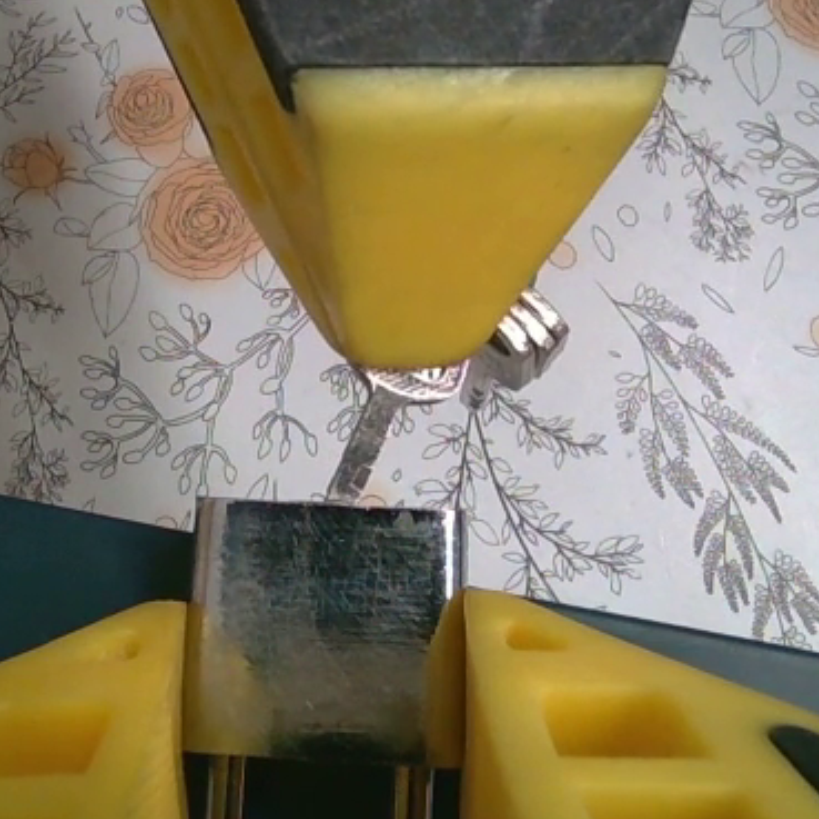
[request] How far do you have to raise or lower the gripper, in its own frame, to point straight at the silver key located at (427,385)? Round it.
[reply] 2 centimetres up
[request] Is the target, the silver key located at (427,385), left or right of where the fingers are?
A) right
B) left
[reply] A
[request] Camera distance of the silver key located at (427,385)?
A) 10 centimetres
B) 6 centimetres
[reply] A
